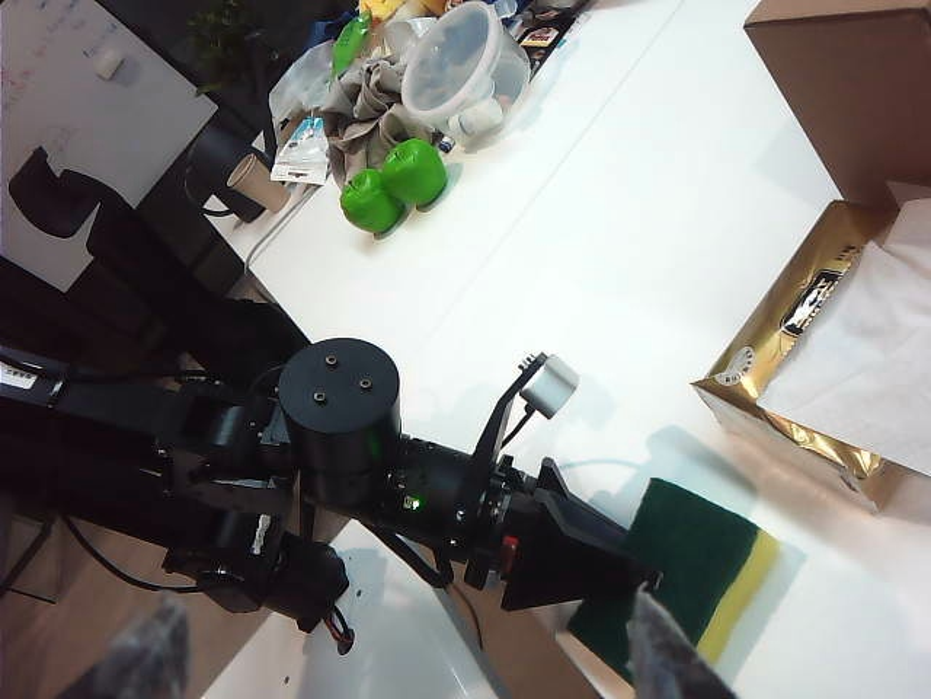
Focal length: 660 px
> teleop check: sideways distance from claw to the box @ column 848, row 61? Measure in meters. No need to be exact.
0.17 m right
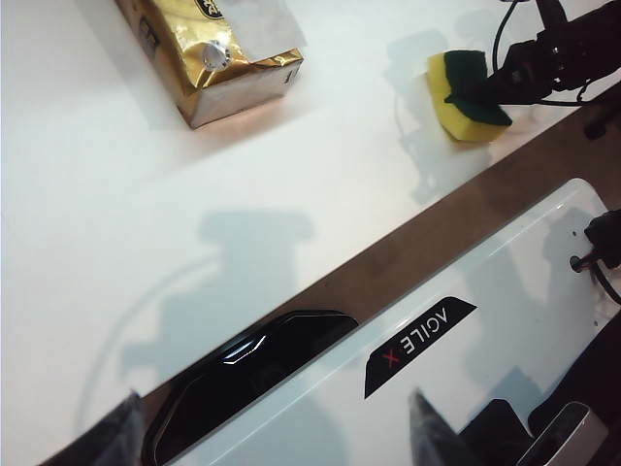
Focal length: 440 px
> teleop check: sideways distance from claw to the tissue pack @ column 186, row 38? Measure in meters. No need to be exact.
0.09 m left
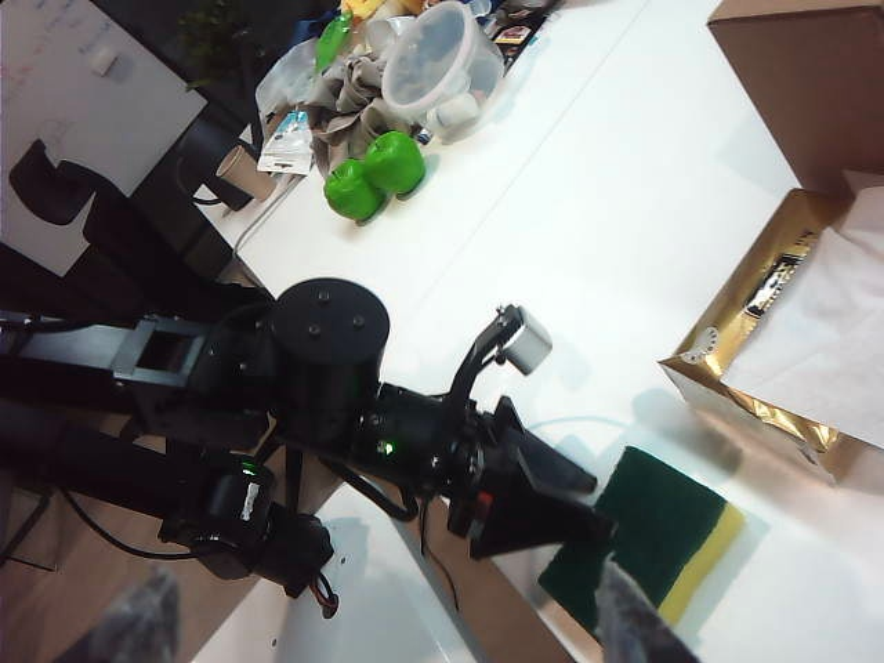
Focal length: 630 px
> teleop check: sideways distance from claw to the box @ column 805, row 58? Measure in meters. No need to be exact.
0.17 m right
